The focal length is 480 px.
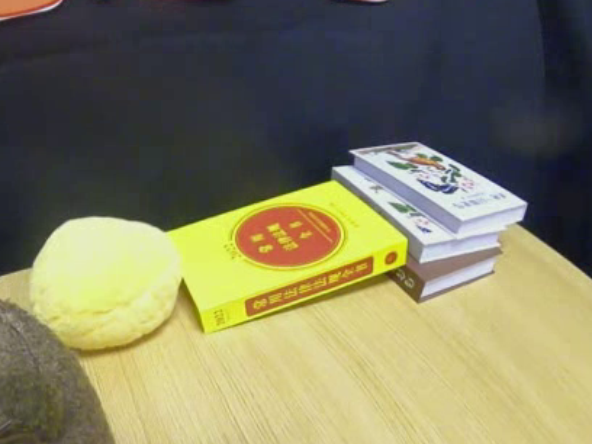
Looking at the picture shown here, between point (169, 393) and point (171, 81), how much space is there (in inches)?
19.49

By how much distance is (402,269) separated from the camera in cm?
60.7

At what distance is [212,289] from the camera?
518 millimetres

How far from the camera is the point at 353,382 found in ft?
1.51

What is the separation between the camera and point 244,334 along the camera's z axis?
1.685 ft

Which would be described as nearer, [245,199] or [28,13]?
[28,13]

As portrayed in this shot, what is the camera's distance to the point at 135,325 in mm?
452

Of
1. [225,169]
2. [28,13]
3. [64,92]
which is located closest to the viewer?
[28,13]

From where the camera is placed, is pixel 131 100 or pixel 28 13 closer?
pixel 28 13

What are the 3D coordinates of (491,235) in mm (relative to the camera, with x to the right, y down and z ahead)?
(274, 6, 621)

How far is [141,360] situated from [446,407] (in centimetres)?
32.7

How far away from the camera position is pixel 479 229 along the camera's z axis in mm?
604

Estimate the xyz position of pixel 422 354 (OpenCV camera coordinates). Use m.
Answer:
(0.150, 0.156, 0.506)

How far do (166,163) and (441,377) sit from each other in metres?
0.52

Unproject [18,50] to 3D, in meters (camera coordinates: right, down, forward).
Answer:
(-0.339, -0.291, 0.534)

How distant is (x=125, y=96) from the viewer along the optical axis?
64.0 centimetres

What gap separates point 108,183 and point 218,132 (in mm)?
194

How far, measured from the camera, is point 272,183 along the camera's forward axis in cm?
81.5

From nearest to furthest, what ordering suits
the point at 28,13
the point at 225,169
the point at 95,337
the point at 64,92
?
the point at 95,337 → the point at 28,13 → the point at 64,92 → the point at 225,169

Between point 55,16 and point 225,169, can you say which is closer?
point 55,16

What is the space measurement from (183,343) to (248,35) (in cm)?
52.2

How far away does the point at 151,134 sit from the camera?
2.241ft

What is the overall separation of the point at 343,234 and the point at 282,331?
16.0cm
